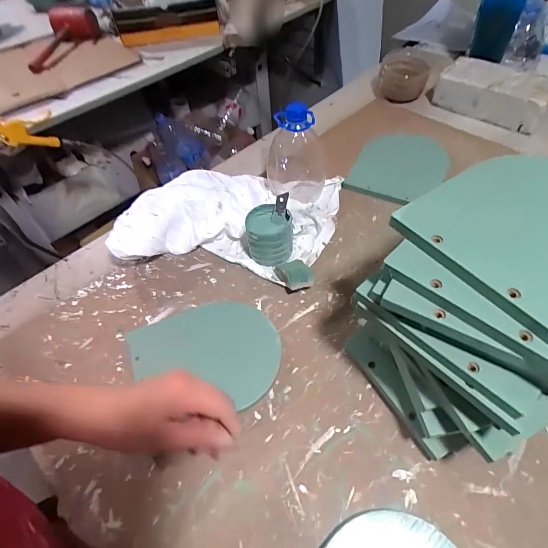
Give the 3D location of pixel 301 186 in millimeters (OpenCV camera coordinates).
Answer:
(47, -149, 612)

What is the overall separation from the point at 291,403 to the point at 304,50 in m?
1.315

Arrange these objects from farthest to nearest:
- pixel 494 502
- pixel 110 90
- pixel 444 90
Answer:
pixel 110 90
pixel 444 90
pixel 494 502

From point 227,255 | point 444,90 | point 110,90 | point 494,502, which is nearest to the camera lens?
point 494,502

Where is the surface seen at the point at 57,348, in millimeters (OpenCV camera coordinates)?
(-280, 97, 464)

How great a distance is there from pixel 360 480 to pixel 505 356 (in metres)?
0.192

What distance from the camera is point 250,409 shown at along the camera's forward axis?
15.58 inches

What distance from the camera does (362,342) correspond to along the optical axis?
0.414m

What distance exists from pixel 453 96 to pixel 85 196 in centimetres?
137.9

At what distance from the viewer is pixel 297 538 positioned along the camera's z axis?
32.5cm

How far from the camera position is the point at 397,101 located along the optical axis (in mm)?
765

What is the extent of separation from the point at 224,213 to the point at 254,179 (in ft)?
0.335

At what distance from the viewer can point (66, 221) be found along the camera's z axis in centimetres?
150.9

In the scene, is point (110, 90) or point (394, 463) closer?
point (394, 463)

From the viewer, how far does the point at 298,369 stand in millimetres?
422

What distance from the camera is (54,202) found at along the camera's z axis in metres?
1.467

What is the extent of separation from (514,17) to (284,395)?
84.7 centimetres

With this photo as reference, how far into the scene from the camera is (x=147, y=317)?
483 mm

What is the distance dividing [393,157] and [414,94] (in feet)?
0.984

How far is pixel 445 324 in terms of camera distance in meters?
0.260

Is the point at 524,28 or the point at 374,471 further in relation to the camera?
the point at 524,28

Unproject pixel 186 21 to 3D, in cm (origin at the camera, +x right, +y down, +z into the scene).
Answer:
(-30.5, -88.4, 126.5)

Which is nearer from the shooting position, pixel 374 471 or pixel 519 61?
pixel 374 471
